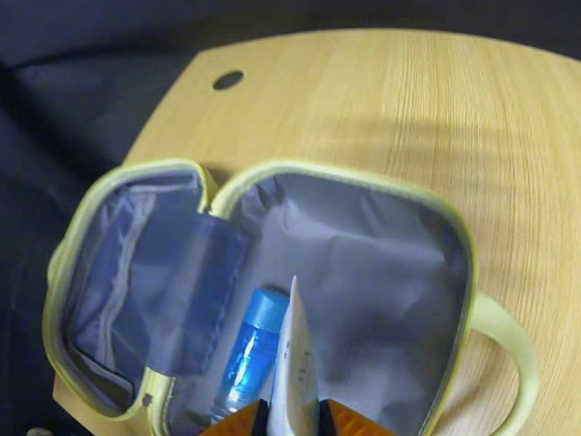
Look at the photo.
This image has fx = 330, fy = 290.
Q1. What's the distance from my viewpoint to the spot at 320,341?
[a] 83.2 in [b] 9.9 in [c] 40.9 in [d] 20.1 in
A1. [b]

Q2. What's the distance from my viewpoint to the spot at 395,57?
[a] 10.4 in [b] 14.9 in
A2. [b]

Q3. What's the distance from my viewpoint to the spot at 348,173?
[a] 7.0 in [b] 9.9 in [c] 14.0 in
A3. [b]

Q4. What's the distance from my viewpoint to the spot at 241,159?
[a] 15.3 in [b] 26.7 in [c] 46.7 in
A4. [a]

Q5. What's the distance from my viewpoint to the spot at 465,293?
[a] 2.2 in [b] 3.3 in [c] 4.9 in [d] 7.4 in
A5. [d]

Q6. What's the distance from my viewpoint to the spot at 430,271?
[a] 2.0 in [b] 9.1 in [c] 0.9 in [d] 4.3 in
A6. [b]

